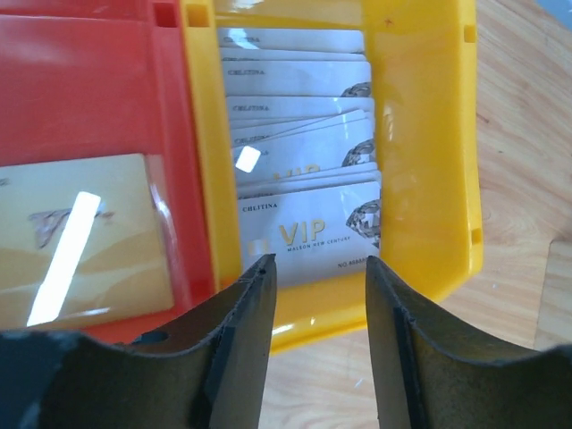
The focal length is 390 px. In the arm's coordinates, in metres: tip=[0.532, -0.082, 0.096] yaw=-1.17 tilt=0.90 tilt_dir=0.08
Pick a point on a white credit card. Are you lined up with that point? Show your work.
White credit card: pixel (315, 227)
Going straight down, the gripper lands at: (276, 244)
Error right in the picture: about 0.022 m
Error up in the picture: about 0.009 m
Picture right, in the arm's axes = (cos(yaw), sin(yaw)) = (cos(-1.17), sin(-1.17)) = (0.390, -0.921)
Picture up, in the arm's axes = (-sin(yaw), cos(yaw)) = (0.921, 0.390)
Move = error right * picture right + error up * picture up = 0.022 * (0.390, -0.921) + 0.009 * (0.921, 0.390) = (0.017, -0.017) m
Goal = tip + move = (0.532, -0.082) + (0.017, -0.017) = (0.549, -0.099) m
Distance to move = sqrt(0.017^2 + (-0.017)^2) = 0.024 m
Lined up (within 0.02 m)? 0.024 >= 0.02, so no
